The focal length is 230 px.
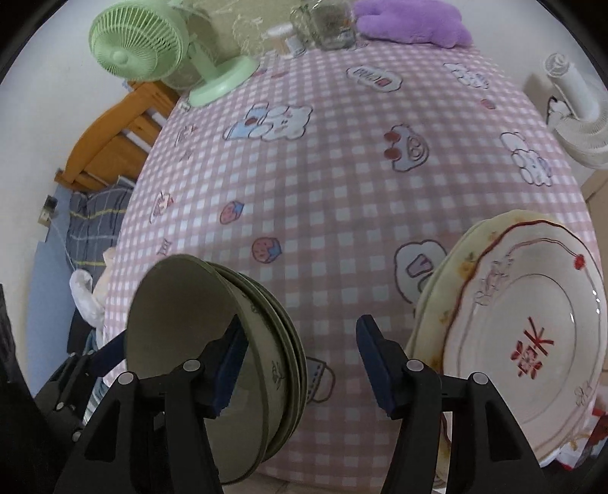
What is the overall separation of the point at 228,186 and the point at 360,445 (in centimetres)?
29.5

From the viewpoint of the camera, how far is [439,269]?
0.421 feet

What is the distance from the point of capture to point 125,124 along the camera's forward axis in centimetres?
50.5

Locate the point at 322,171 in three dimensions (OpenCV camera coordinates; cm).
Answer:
(2.1, -8.8, 22.1)

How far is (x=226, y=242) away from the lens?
23.4 cm

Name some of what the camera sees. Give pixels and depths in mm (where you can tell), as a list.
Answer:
- white plate (532, 342)
- green bowls (180, 310): 140 mm

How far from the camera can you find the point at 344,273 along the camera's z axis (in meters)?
0.19

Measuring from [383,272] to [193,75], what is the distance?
0.65 metres

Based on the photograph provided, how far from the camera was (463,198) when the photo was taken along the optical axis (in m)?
0.17

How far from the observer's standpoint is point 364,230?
0.627 feet

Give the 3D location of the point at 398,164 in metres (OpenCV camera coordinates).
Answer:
(0.093, -0.092, 0.197)

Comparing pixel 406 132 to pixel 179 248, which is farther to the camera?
pixel 179 248

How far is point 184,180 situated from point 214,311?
0.24 m

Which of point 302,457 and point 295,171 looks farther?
point 295,171

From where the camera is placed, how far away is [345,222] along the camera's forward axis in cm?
19.8

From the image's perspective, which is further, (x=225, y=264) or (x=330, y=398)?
(x=225, y=264)

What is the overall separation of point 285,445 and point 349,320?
0.13m

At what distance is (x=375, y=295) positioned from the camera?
0.570 feet
